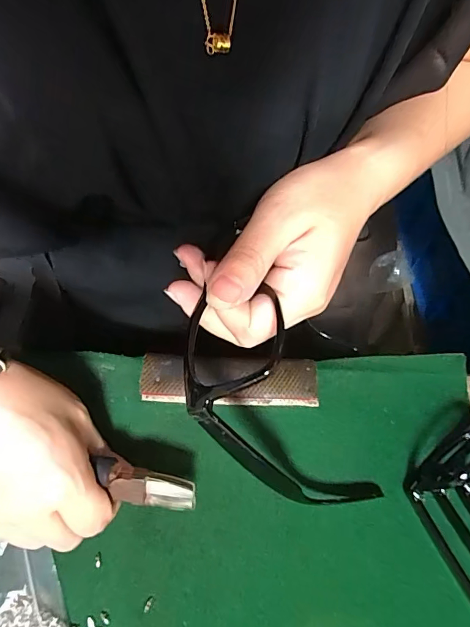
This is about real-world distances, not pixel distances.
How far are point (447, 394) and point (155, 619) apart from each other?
22.6 cm

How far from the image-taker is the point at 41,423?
195 millimetres

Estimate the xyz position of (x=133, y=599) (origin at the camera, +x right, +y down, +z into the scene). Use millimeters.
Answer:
(-55, 155, 226)

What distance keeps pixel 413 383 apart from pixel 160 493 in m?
0.18

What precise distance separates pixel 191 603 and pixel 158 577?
0.87 inches

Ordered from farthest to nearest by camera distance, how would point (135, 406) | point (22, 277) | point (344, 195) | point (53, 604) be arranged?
point (22, 277) → point (135, 406) → point (53, 604) → point (344, 195)

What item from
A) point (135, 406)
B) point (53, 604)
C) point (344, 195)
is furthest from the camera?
point (135, 406)

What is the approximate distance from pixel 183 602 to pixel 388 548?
12.0 cm

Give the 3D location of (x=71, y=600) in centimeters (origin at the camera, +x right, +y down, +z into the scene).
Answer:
(-8.8, 15.4, 22.4)

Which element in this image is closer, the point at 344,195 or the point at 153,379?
the point at 344,195

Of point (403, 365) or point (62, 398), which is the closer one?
point (62, 398)

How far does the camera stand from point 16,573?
0.23 metres

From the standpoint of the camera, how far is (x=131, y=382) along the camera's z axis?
283 mm

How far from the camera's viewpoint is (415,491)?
250 mm

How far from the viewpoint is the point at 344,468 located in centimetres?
26.4

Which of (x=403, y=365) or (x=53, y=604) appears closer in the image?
(x=53, y=604)

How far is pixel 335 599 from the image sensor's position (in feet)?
0.75

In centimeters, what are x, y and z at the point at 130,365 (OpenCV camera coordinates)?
(-7.2, 3.6, 28.8)

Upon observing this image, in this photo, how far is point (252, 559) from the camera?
0.781 feet

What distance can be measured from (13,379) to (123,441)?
0.09 metres

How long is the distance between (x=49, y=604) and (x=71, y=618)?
0.01 m

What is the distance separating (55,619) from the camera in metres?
0.22

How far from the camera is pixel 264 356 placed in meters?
0.28
